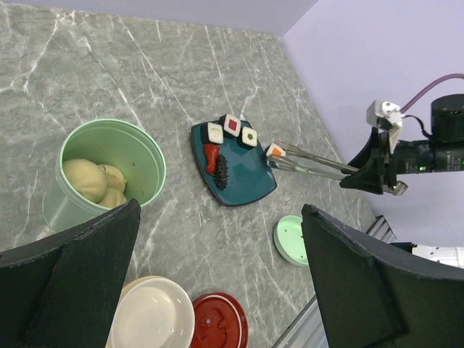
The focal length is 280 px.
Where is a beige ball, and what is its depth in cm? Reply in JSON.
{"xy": [83, 173], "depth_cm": 31.3}
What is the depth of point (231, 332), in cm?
45.4
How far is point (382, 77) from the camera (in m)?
0.831
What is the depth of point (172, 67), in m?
0.607
